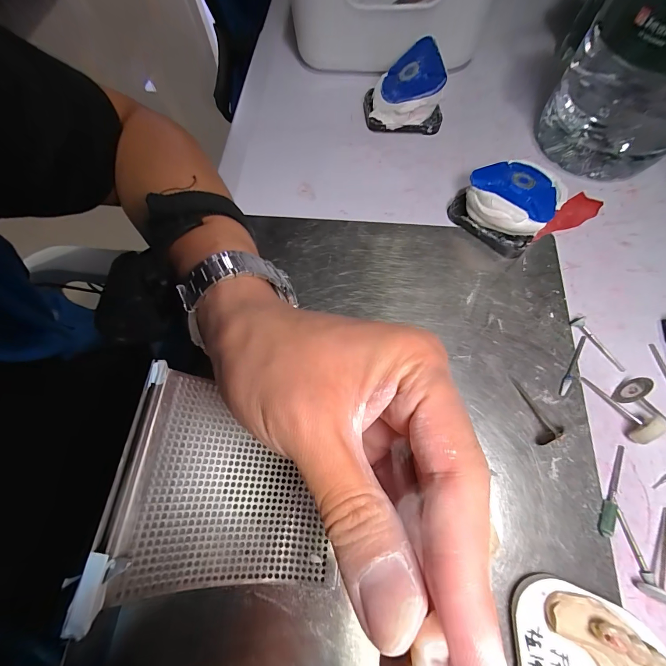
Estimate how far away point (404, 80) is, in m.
0.27
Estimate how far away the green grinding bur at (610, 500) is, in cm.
18.4
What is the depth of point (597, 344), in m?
0.21
